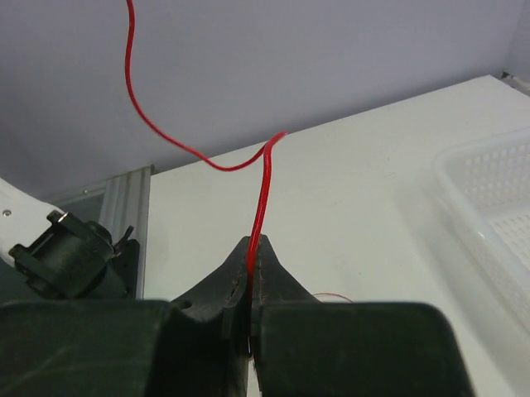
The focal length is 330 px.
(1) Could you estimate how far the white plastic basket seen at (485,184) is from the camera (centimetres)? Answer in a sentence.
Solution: The picture puts the white plastic basket seen at (485,184) at a depth of 38.9 centimeters.
